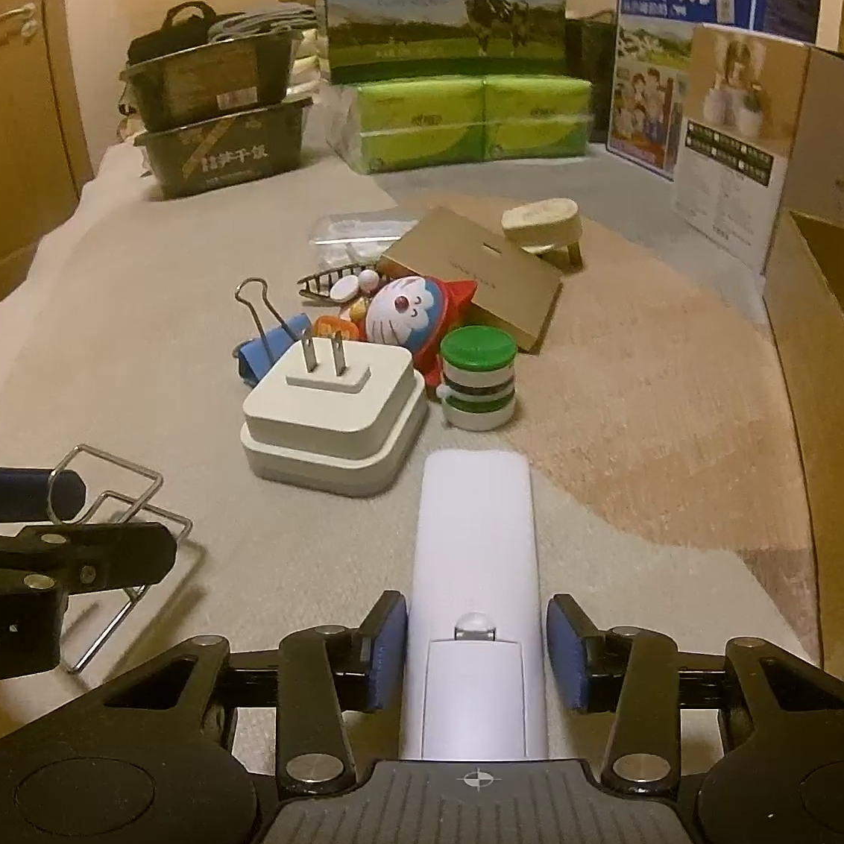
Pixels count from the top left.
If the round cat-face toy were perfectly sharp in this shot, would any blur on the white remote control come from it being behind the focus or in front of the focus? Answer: in front of the focus
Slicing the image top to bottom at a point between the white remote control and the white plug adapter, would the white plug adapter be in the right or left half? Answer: left
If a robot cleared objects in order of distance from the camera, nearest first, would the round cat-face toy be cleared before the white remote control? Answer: no
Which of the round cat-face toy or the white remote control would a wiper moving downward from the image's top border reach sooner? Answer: the round cat-face toy
